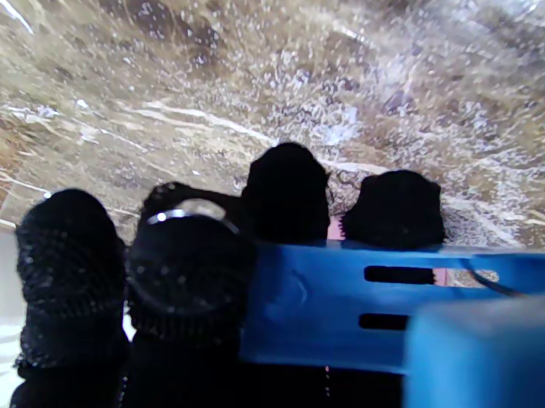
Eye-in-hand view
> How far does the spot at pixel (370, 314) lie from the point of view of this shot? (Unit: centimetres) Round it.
Around 9 cm.
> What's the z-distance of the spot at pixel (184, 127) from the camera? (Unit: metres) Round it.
Maybe 0.18 m.
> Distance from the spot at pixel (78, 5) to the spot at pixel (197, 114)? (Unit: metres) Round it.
It's about 0.06 m.
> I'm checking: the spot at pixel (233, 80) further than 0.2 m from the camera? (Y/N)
N
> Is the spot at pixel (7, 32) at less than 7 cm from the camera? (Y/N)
N
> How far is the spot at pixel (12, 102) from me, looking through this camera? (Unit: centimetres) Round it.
The depth is 20 cm.
